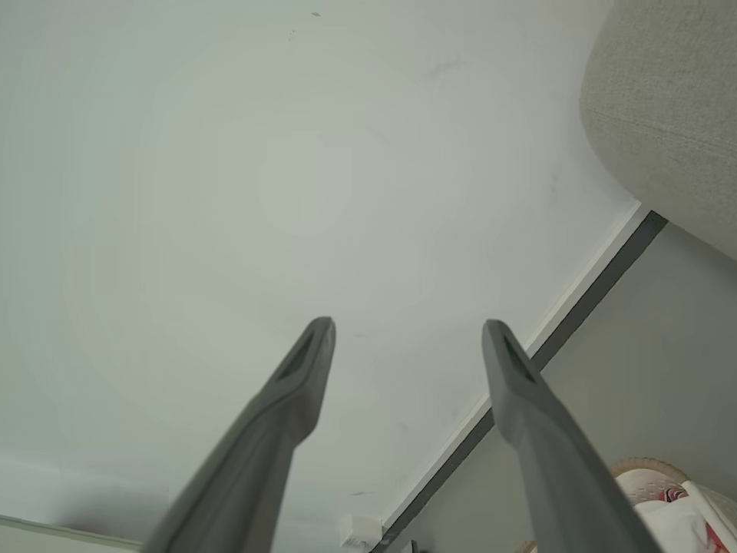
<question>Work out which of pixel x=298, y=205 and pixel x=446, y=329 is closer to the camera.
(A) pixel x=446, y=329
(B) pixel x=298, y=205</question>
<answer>(B) pixel x=298, y=205</answer>
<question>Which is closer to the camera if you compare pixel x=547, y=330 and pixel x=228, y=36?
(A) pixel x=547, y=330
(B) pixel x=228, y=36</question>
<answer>(B) pixel x=228, y=36</answer>
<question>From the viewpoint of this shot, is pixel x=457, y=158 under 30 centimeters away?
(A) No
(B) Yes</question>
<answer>(A) No</answer>
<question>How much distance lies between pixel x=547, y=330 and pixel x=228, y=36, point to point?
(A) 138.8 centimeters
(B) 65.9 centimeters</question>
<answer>(B) 65.9 centimeters</answer>
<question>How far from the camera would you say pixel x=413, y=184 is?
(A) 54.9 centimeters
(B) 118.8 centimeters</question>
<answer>(A) 54.9 centimeters</answer>
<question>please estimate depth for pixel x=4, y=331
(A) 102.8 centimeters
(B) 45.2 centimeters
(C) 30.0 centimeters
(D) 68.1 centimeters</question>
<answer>(D) 68.1 centimeters</answer>
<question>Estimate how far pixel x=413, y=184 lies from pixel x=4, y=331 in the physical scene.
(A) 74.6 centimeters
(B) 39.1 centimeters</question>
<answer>(A) 74.6 centimeters</answer>
